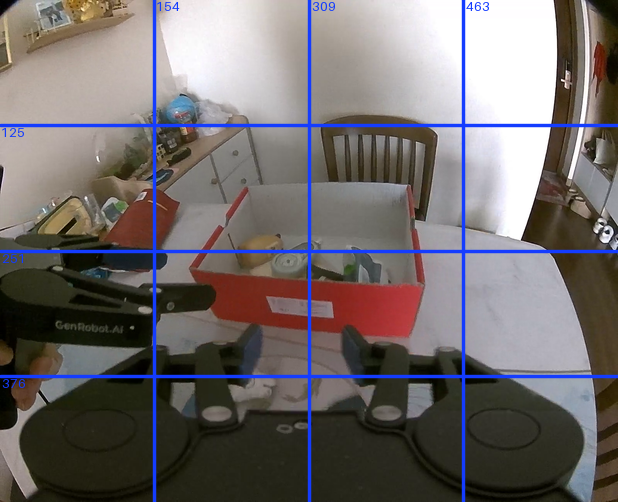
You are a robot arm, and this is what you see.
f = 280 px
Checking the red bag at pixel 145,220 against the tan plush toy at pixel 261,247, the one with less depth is the tan plush toy.
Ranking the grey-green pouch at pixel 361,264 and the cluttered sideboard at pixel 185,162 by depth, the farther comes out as the cluttered sideboard.
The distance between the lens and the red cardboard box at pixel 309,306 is 333 millimetres.
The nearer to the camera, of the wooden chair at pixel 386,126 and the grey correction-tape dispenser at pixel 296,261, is the grey correction-tape dispenser.
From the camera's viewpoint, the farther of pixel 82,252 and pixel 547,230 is pixel 547,230.
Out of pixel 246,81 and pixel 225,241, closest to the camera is pixel 225,241.
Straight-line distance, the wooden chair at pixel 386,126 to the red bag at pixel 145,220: 871 millimetres.
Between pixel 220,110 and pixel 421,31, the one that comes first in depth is pixel 421,31.
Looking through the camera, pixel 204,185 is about 944 millimetres away.
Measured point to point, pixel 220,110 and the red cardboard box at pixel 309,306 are 1082 millimetres apart.
